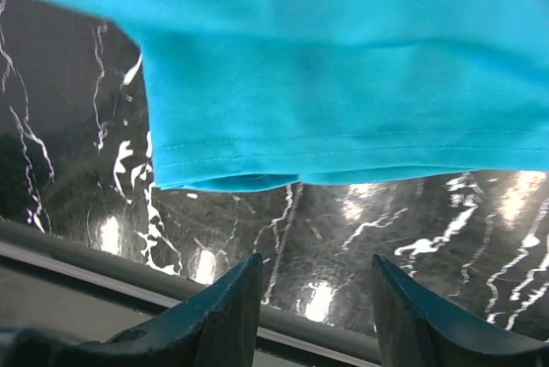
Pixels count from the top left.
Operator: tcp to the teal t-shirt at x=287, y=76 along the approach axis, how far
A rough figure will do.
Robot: Ignoring sideways offset, the teal t-shirt at x=287, y=76 is ahead of the fingertips along the approach axis by 3 in.
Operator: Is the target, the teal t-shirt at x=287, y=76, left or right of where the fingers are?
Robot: To center on the teal t-shirt at x=287, y=76, the arm must translate left.
